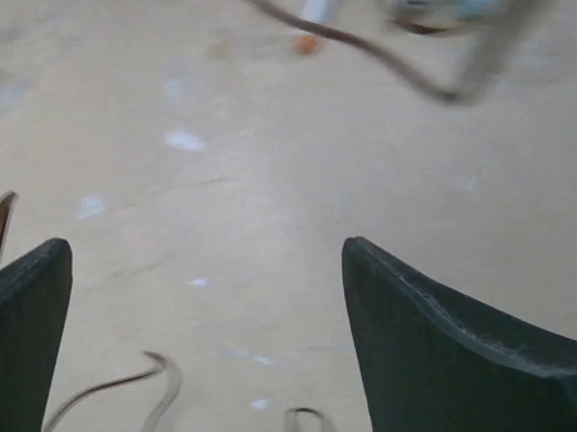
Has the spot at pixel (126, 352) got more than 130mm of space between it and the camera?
Yep.

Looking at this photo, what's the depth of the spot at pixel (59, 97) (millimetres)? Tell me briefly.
354mm from the camera.

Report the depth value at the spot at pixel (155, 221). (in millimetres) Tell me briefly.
Somewhere near 323mm.

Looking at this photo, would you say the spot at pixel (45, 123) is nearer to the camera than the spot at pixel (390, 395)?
Nope.

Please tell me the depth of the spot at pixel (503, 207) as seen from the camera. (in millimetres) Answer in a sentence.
It's 302mm away.

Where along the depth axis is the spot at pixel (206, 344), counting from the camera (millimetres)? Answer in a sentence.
It's 301mm away.

